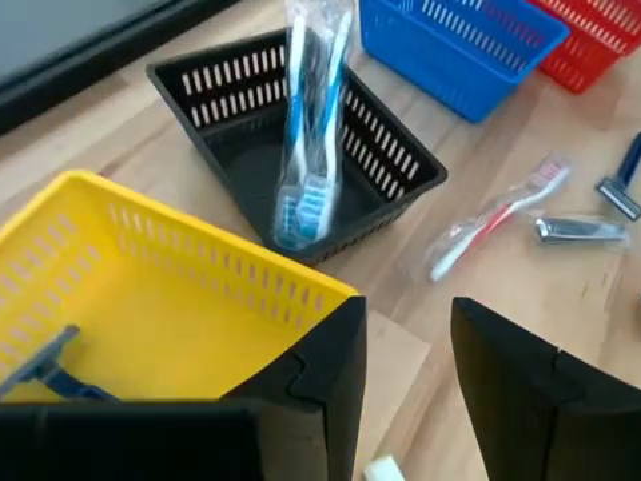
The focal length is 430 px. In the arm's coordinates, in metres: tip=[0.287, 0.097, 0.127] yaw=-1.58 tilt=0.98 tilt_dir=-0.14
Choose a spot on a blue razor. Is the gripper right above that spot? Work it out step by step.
Blue razor: pixel (35, 369)
Where the gripper would land: (341, 435)
Offset right in the image ≈ -0.142 m
Offset up in the image ≈ 0.018 m
Image right, in the arm's axes = (cos(yaw), sin(yaw)) = (cos(-1.58), sin(-1.58)) = (-0.009, -1.000)
Image up, in the arm's axes = (-sin(yaw), cos(yaw)) = (1.000, -0.009)
Move = offset right × image right + offset up × image up = -0.142 × (-0.009, -1.000) + 0.018 × (1.000, -0.009) = (0.019, 0.142) m
Target = tip + move = (0.287, 0.097) + (0.019, 0.142) = (0.306, 0.239) m
Distance to move = √(0.019² + 0.142²) = 0.143 m
Lined up (within 0.02 m)? 0.143 ≥ 0.02, so no
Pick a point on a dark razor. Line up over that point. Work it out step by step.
Dark razor: pixel (626, 173)
Where the gripper would land: (341, 435)
Offset right in the image ≈ 0.227 m
Offset up in the image ≈ 0.209 m
Image right, in the arm's axes = (cos(yaw), sin(yaw)) = (cos(-1.58), sin(-1.58)) = (-0.009, -1.000)
Image up, in the arm's axes = (-sin(yaw), cos(yaw)) = (1.000, -0.009)
Move = offset right × image right + offset up × image up = 0.227 × (-0.009, -1.000) + 0.209 × (1.000, -0.009) = (0.207, -0.229) m
Target = tip + move = (0.287, 0.097) + (0.207, -0.229) = (0.494, -0.132) m
Distance to move = √(0.207² + (-0.229)²) = 0.309 m
Lined up already (within 0.02 m)? 0.309 ≥ 0.02, so no
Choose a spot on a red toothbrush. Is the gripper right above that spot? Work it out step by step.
Red toothbrush: pixel (496, 214)
Where the gripper would land: (341, 435)
Offset right in the image ≈ 0.103 m
Offset up in the image ≈ 0.151 m
Image right, in the arm's axes = (cos(yaw), sin(yaw)) = (cos(-1.58), sin(-1.58)) = (-0.009, -1.000)
Image up, in the arm's axes = (-sin(yaw), cos(yaw)) = (1.000, -0.009)
Move = offset right × image right + offset up × image up = 0.103 × (-0.009, -1.000) + 0.151 × (1.000, -0.009) = (0.150, -0.104) m
Target = tip + move = (0.287, 0.097) + (0.150, -0.104) = (0.437, -0.007) m
Distance to move = √(0.150² + (-0.104)²) = 0.183 m
Lined up (within 0.02 m)? 0.183 ≥ 0.02, so no
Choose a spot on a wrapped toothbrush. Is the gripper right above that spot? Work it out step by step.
Wrapped toothbrush: pixel (309, 132)
Where the gripper would land: (341, 435)
Offset right in the image ≈ -0.034 m
Offset up in the image ≈ 0.157 m
Image right, in the arm's axes = (cos(yaw), sin(yaw)) = (cos(-1.58), sin(-1.58)) = (-0.009, -1.000)
Image up, in the arm's axes = (-sin(yaw), cos(yaw)) = (1.000, -0.009)
Move = offset right × image right + offset up × image up = -0.034 × (-0.009, -1.000) + 0.157 × (1.000, -0.009) = (0.157, 0.033) m
Target = tip + move = (0.287, 0.097) + (0.157, 0.033) = (0.444, 0.130) m
Distance to move = √(0.157² + 0.033²) = 0.160 m
Lined up (within 0.02 m)? 0.160 ≥ 0.02, so no
